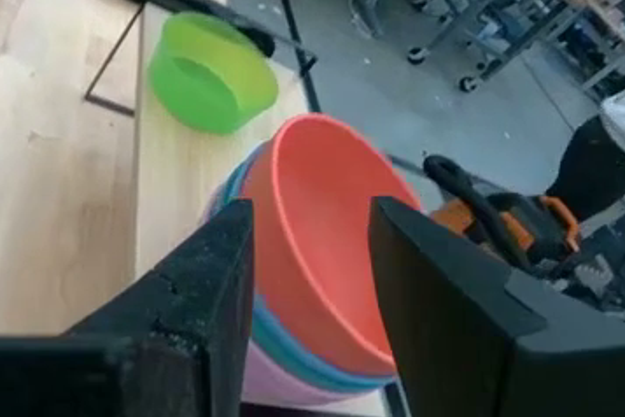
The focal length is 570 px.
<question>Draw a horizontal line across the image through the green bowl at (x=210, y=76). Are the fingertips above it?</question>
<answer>No.</answer>
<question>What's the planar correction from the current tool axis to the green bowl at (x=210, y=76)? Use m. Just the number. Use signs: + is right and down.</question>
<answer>-0.047, 0.080</answer>
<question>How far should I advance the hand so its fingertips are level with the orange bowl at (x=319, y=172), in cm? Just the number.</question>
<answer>21.2</answer>
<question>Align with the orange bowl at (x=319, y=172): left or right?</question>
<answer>right</answer>
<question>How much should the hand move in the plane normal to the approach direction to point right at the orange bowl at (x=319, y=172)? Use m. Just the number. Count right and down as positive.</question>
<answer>0.030, 0.089</answer>
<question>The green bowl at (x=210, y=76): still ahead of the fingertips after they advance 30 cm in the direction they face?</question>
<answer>Yes.</answer>
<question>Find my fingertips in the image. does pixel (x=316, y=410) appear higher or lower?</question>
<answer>Lower.</answer>
